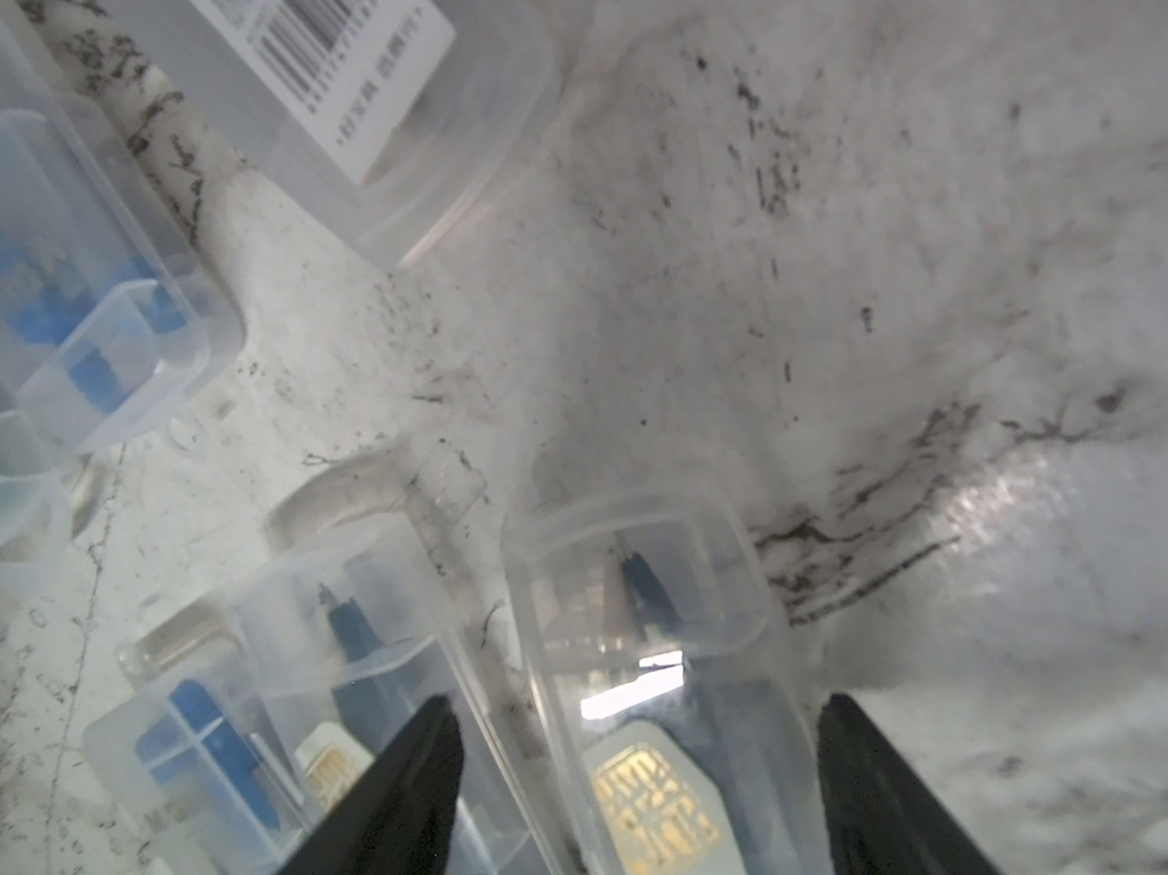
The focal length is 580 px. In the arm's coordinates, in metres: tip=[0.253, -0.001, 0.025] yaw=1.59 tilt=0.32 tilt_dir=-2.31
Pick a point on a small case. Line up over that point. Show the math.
Small case: at (650, 619)
Going straight down, the gripper lands at: (645, 737)
Error right in the image ≈ -0.002 m
Error up in the image ≈ 0.015 m
Image right, in the arm's axes = (cos(yaw), sin(yaw)) = (cos(1.59), sin(1.59)) = (-0.019, 1.000)
Image up, in the arm's axes = (-sin(yaw), cos(yaw)) = (-1.000, -0.019)
Move = error right * image right + error up * image up = -0.002 * (-0.019, 1.000) + 0.015 * (-1.000, -0.019) = (-0.015, -0.002) m
New position = tip + move = (0.253, -0.001) + (-0.015, -0.002) = (0.238, -0.003) m
Length of the move = sqrt((-0.015)^2 + (-0.002)^2) = 0.015 m
Lined up already (within 0.02 m)? 0.015 < 0.02, so yes
